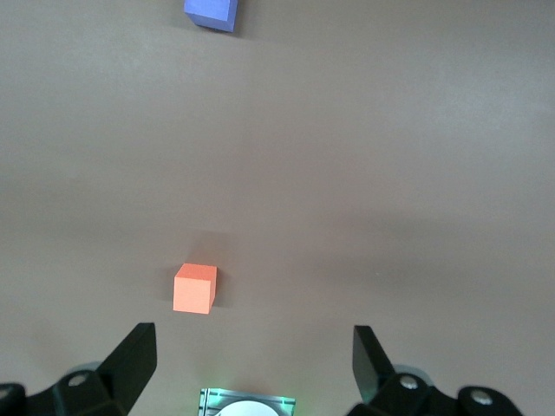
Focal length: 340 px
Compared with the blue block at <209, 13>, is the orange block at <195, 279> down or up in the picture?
down
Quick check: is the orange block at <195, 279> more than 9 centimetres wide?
no
